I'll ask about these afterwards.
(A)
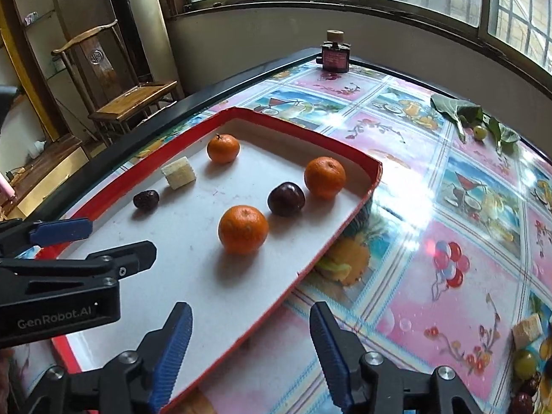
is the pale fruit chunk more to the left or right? Left
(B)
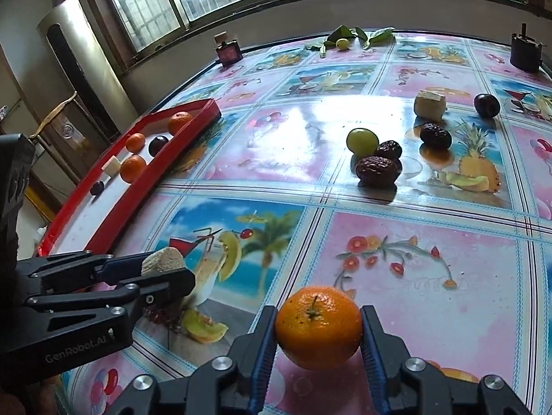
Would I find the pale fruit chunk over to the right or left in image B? Right
